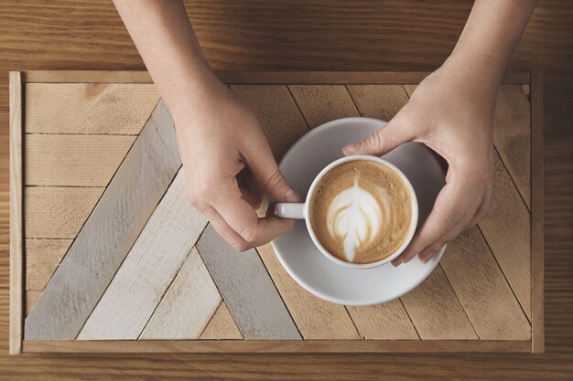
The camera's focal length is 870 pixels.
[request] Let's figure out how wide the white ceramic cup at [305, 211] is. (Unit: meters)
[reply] 0.082 m
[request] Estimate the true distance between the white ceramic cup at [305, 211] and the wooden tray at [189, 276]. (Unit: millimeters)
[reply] 139 mm
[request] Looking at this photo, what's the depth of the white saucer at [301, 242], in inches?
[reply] 27.8 in
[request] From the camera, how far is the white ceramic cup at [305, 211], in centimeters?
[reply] 65.4 cm
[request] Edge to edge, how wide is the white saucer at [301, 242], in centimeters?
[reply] 15.1 cm
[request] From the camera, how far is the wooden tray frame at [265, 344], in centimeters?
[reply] 73.4 cm
